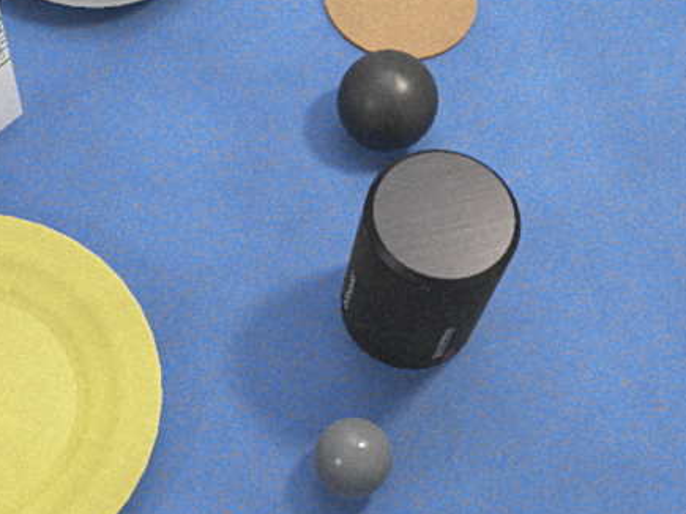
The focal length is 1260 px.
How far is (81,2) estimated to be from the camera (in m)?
0.722

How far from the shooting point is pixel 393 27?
2.496ft

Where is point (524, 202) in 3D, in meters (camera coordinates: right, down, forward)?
(0.103, -0.031, 0.723)

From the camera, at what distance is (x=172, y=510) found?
2.047ft

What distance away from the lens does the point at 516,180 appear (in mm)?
728

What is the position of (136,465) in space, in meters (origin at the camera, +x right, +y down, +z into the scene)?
(-0.102, 0.103, 0.614)

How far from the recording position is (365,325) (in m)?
0.643

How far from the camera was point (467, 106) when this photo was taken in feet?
2.450

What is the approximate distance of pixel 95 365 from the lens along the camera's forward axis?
643 millimetres

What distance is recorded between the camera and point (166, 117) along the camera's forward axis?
72.2 cm

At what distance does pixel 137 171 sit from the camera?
70.5 centimetres
